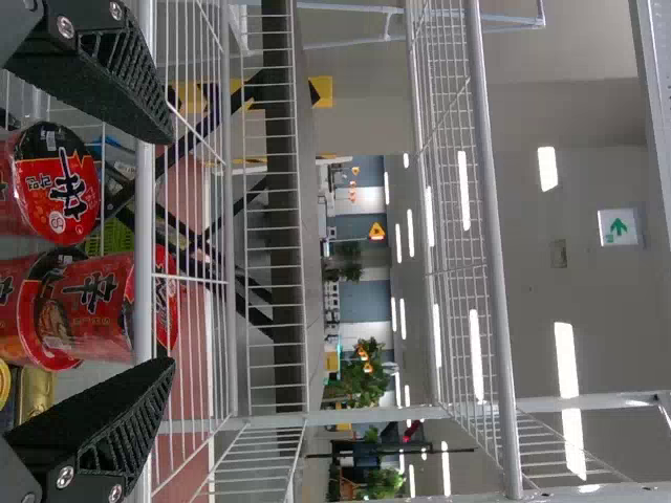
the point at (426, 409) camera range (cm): 55
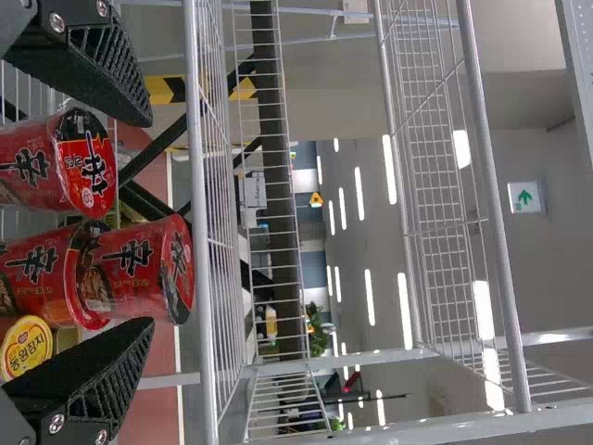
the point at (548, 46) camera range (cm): 174
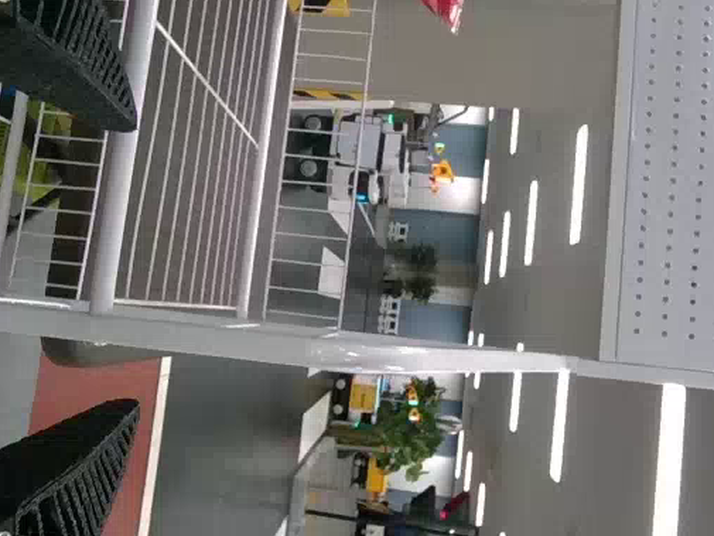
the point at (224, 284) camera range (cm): 51
